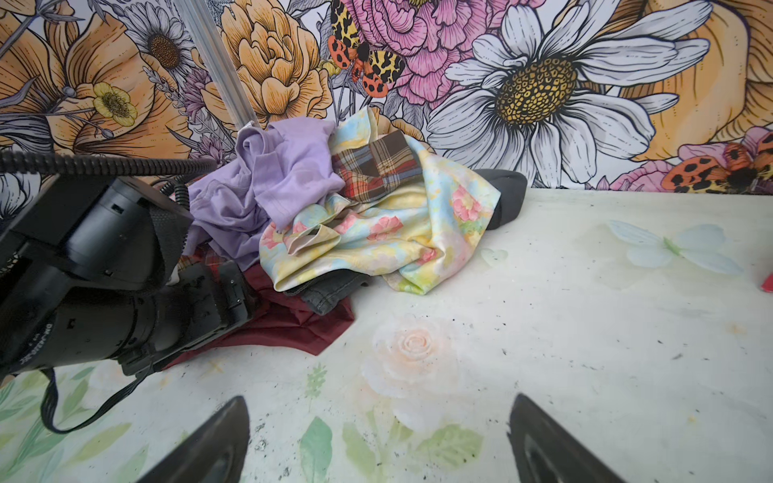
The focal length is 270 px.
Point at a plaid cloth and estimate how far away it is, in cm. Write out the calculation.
Pixel: (377, 166)
Edges: (344, 181), (412, 155)
Size in pixels = sqrt((412 - 344)^2 + (181 - 155)^2) = 73 px
Physical size ≈ 10.3 cm
Distance from the camera = focal length * physical size / size in pixels = 270 * 10.3 / 73 = 38.1 cm
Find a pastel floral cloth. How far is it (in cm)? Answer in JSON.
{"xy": [409, 237], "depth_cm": 34.7}
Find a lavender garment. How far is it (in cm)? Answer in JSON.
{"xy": [251, 192], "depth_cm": 37.6}
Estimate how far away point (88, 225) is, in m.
0.157
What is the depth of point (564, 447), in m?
0.069
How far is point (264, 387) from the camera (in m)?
0.293
